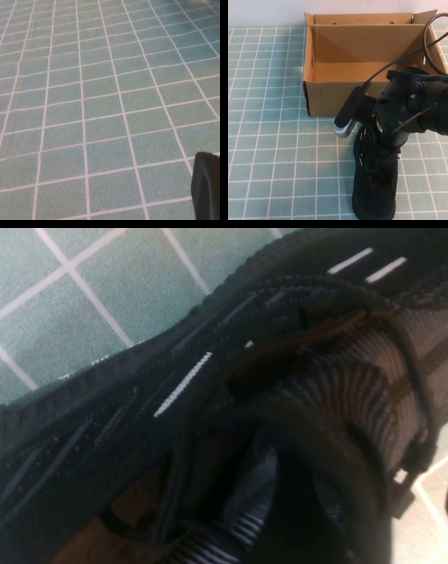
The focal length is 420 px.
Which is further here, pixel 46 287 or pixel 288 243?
pixel 288 243

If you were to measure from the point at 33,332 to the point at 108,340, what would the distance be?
1.12 inches

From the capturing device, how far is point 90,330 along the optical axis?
173 millimetres

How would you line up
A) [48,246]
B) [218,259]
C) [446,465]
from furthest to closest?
[446,465] → [218,259] → [48,246]

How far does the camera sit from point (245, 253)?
0.187 m

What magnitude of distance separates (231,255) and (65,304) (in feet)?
0.238

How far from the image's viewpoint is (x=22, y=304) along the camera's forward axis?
0.536ft

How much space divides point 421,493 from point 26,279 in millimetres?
231

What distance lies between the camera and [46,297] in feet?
0.543

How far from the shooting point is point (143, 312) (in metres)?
0.178

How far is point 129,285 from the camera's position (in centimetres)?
17.4

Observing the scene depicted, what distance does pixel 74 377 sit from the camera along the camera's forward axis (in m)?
0.170

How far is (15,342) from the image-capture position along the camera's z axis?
165 millimetres

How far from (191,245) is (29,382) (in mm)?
86

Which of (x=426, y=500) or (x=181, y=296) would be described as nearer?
(x=181, y=296)

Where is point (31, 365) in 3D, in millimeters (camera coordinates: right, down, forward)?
(-75, -16, 169)

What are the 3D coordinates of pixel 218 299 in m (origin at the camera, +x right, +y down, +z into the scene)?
(-0.002, -0.044, 0.178)

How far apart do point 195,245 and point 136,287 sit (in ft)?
0.100

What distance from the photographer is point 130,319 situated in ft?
0.581

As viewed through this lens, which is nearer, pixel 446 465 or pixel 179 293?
pixel 179 293

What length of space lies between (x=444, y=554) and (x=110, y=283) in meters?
0.250

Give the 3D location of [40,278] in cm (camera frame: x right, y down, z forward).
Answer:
(-6.9, -4.9, 16.4)

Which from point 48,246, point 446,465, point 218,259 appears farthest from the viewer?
point 446,465
